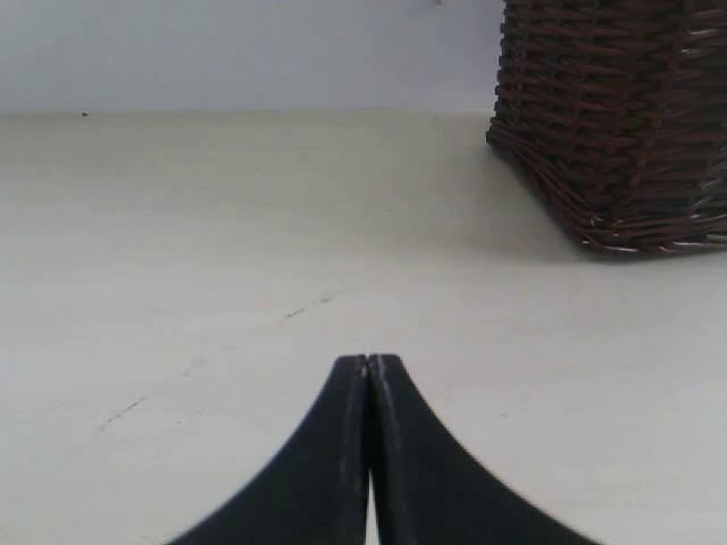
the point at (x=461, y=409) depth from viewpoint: 31.1 centimetres
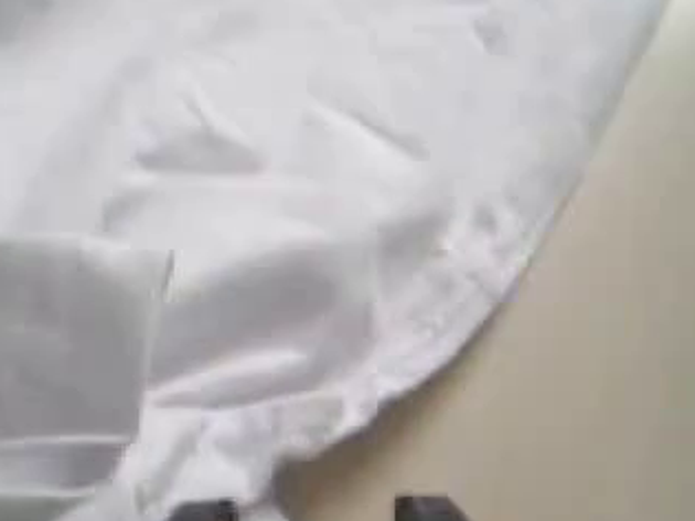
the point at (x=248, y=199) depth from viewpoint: 24.8 centimetres
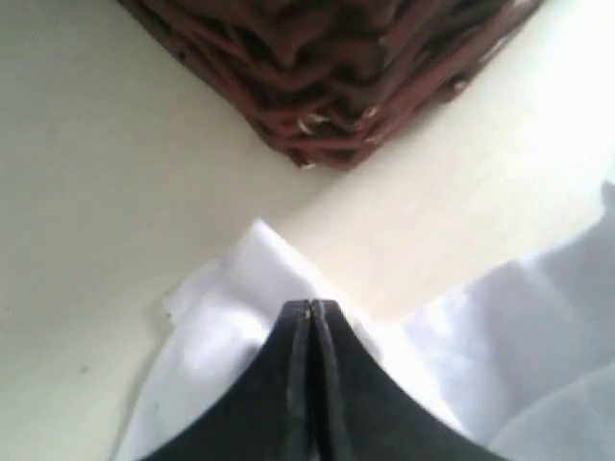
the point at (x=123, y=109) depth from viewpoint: 17.6 centimetres
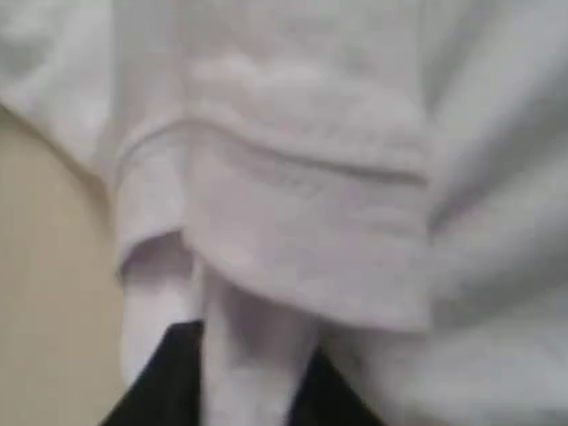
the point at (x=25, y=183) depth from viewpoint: 25.6 centimetres
